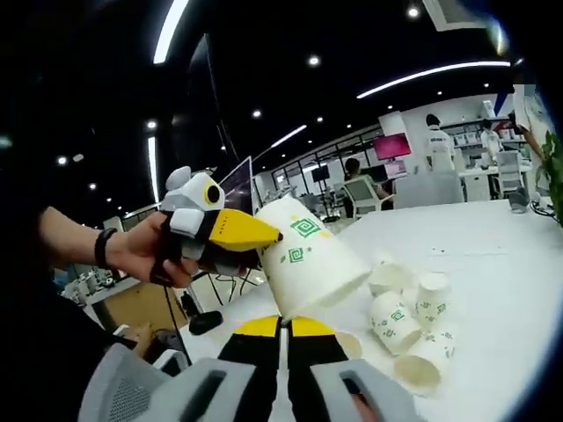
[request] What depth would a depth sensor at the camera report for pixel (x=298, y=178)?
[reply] 5.774 m
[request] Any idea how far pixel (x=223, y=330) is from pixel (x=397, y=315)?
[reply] 0.382 m
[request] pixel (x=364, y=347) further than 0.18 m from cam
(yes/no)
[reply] yes
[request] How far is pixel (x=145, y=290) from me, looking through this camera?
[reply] 1.219 m
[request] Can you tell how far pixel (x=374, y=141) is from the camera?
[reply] 2.388 m
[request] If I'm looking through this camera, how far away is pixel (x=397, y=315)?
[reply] 0.202 m
